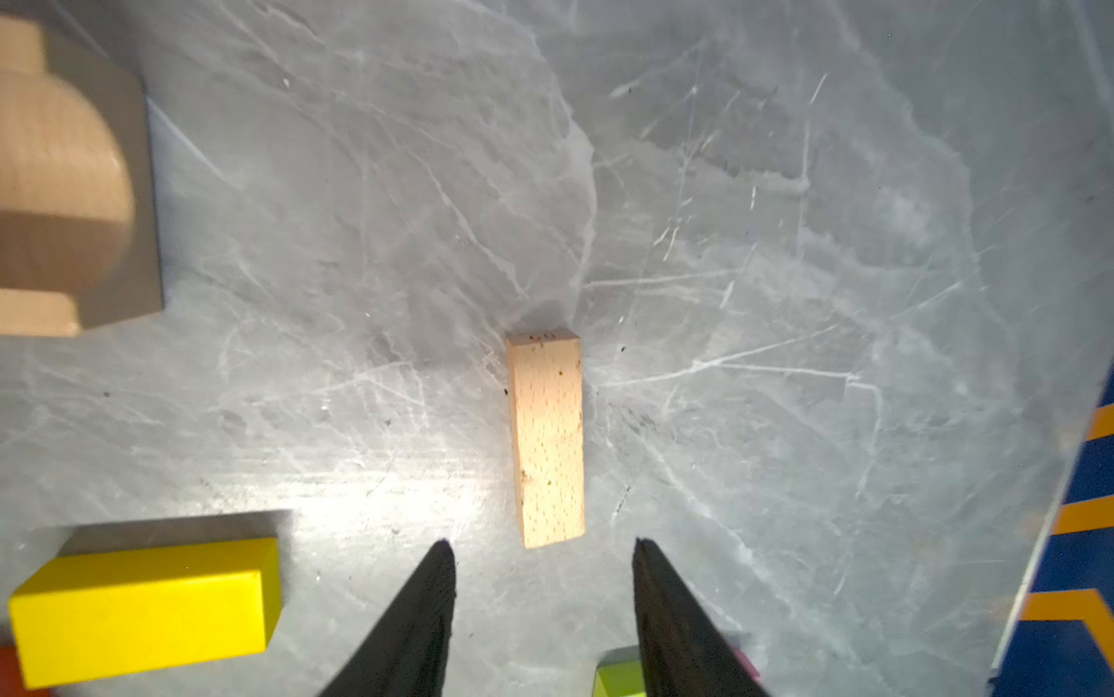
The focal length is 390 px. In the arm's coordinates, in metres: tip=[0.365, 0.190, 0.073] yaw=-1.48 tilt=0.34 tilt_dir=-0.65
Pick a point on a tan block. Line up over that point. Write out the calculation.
Tan block: at (547, 440)
Where the gripper would land: (503, 441)
Gap right in the image ≈ 0.014 m
Gap up in the image ≈ 0.006 m
Image right, in the arm's axes = (cos(yaw), sin(yaw)) = (cos(-1.48), sin(-1.48)) = (0.091, -0.996)
Image up, in the arm's axes = (-sin(yaw), cos(yaw)) = (0.996, 0.091)
Move = gap right × image right + gap up × image up = 0.014 × (0.091, -0.996) + 0.006 × (0.996, 0.091) = (0.007, -0.013) m
Target = tip + move = (0.365, 0.190) + (0.007, -0.013) = (0.372, 0.177) m
Length of the move = √(0.007² + (-0.013)²) = 0.015 m
Already lined up (within 0.02 m)? 0.015 < 0.02, so yes
